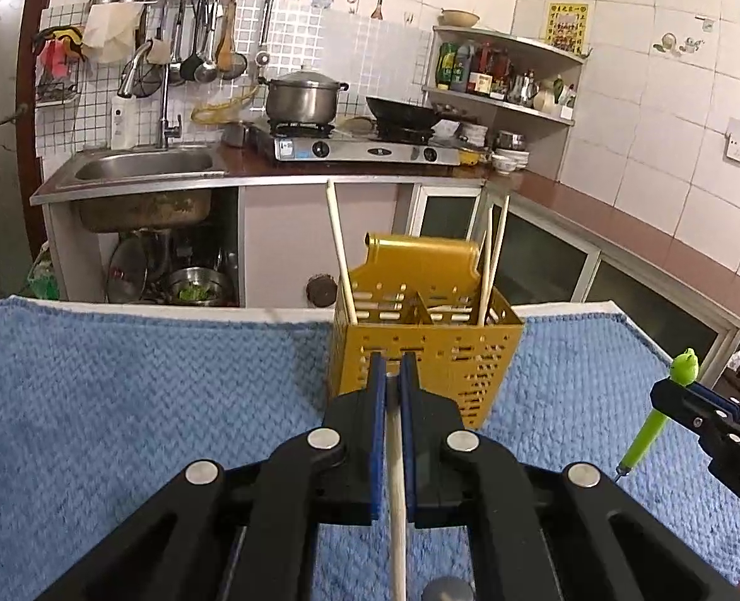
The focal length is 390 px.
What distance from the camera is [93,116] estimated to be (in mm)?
1085

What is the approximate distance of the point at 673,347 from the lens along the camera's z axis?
2.878 ft

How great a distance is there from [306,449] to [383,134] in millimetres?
1464

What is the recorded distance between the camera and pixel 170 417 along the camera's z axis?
0.323 metres

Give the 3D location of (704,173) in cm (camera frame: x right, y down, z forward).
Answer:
(131.5, -47.1, 105.0)

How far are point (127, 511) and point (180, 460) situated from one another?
7.1 cm

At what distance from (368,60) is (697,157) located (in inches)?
58.55

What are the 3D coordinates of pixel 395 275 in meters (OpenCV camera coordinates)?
(0.023, -0.023, 0.350)

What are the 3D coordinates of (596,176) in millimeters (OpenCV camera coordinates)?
(1041, -558, 1510)

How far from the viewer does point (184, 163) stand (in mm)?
1086

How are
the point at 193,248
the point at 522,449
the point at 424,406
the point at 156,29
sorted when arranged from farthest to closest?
the point at 193,248 > the point at 156,29 > the point at 522,449 > the point at 424,406

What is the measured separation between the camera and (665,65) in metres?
1.047

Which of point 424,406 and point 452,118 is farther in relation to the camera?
point 452,118

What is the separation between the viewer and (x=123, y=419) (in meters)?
0.304

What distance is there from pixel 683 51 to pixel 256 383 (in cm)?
185.8

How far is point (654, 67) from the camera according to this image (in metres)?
1.097

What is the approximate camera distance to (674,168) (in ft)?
3.828

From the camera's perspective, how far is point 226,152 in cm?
122.1

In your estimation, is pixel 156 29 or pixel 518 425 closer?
pixel 518 425

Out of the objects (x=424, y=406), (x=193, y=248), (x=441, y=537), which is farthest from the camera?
(x=193, y=248)

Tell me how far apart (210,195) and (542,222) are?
3.531ft

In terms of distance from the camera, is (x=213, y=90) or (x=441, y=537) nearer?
(x=441, y=537)
